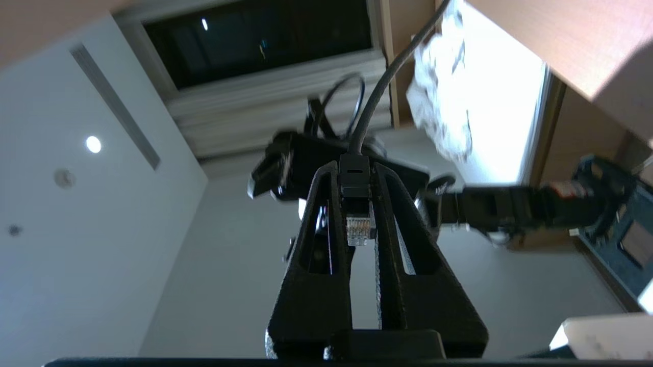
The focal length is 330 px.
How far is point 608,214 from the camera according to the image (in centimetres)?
56.9

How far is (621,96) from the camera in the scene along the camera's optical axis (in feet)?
1.539

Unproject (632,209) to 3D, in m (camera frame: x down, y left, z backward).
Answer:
(0.040, -0.489, -0.524)

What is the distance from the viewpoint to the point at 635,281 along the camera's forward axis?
530 millimetres

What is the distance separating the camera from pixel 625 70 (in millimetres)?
455

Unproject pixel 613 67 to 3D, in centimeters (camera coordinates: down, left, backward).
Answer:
(-17.0, -41.6, -47.5)

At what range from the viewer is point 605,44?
483mm

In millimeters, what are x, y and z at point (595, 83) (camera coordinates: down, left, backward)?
(-160, -425, -518)

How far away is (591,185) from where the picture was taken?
0.588 meters

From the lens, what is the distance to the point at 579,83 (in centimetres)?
55.4

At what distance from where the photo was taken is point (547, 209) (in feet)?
1.911

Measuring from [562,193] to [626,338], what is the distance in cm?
31.7

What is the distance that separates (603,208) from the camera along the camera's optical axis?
0.575 metres
